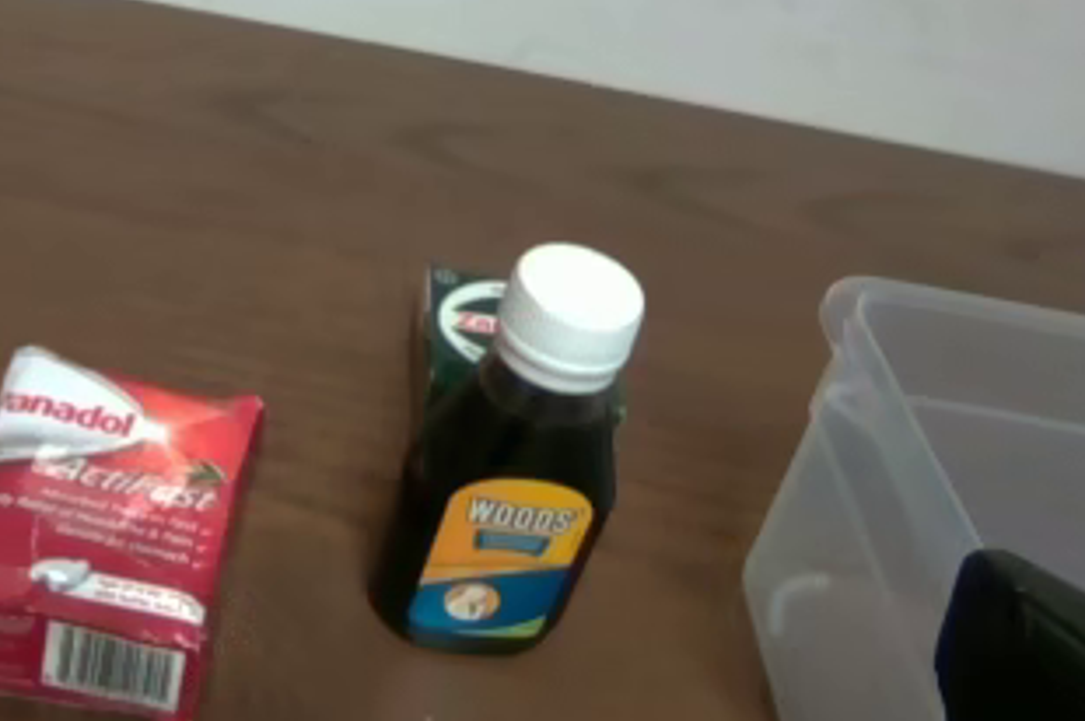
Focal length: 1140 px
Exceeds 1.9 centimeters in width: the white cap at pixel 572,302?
yes
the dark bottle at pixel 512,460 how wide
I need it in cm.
around 4.8 centimeters
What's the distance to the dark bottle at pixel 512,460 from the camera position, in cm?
around 25.8 centimeters
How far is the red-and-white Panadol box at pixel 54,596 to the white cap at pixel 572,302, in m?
around 0.129 meters
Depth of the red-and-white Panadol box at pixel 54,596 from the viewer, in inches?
around 9.7 inches
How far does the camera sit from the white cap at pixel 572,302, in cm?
around 24.5 centimeters
